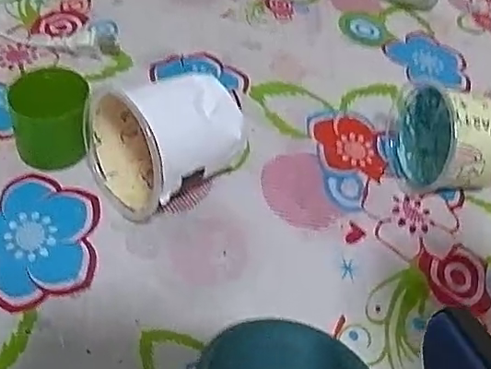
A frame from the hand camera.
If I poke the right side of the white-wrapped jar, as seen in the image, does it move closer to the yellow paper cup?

No

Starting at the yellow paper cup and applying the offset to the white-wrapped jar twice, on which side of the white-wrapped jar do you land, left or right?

Left

